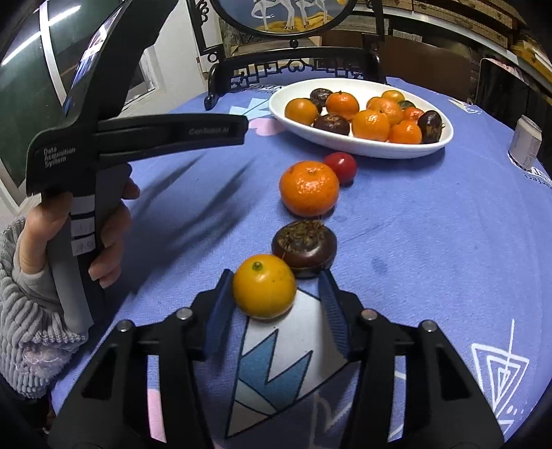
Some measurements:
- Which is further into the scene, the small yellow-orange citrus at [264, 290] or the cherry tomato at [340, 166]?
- The cherry tomato.
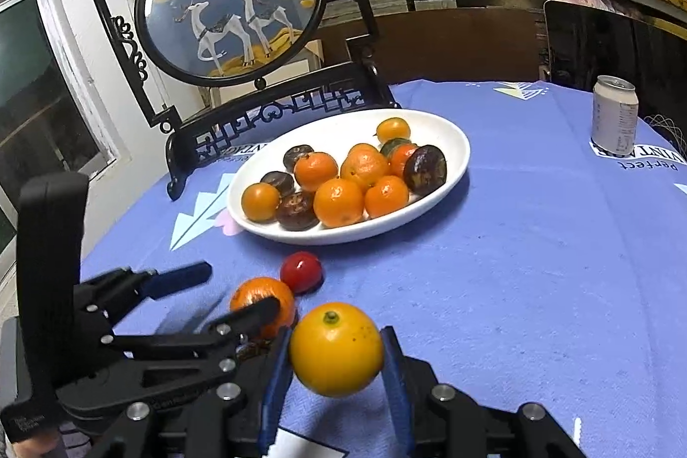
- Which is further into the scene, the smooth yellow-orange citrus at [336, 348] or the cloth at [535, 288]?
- The cloth.
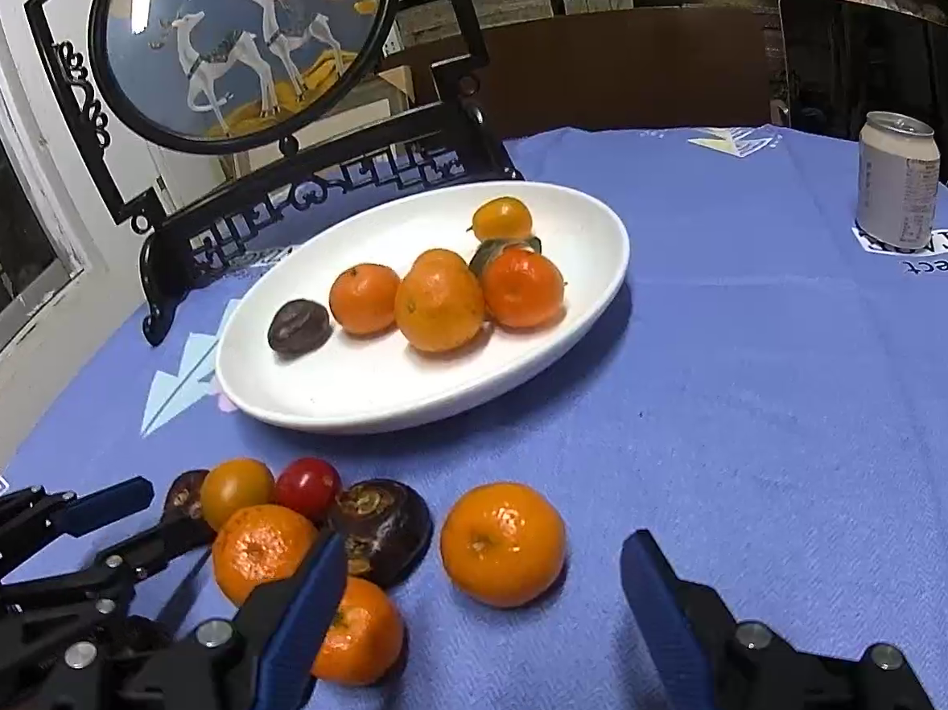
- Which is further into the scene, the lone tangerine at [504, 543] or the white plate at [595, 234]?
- The white plate.
